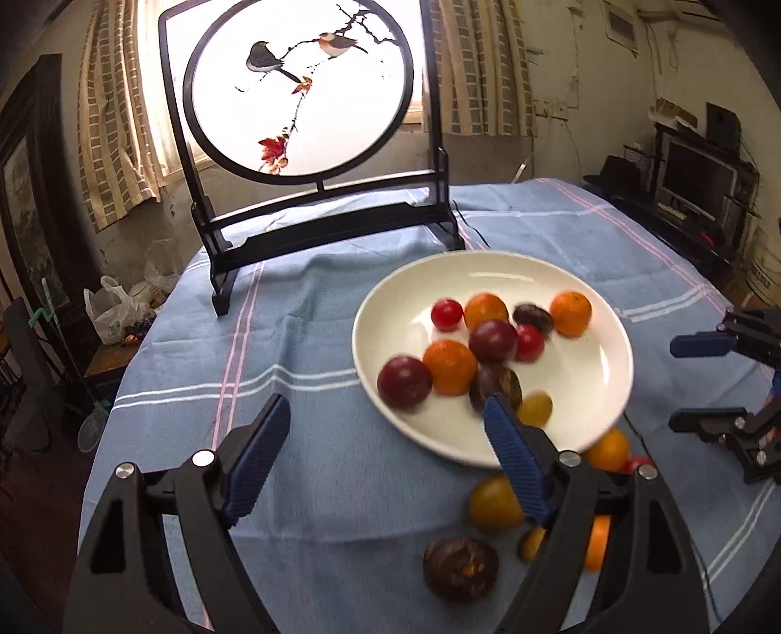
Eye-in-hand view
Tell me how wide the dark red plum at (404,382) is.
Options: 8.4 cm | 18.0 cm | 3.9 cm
3.9 cm

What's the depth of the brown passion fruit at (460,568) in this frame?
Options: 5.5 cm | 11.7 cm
11.7 cm

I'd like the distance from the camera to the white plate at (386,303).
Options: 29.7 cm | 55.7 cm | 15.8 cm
29.7 cm

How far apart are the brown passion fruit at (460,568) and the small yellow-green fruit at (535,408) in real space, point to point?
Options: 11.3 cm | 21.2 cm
11.3 cm

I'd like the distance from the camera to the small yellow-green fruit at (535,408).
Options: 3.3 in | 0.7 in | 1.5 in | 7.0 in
7.0 in

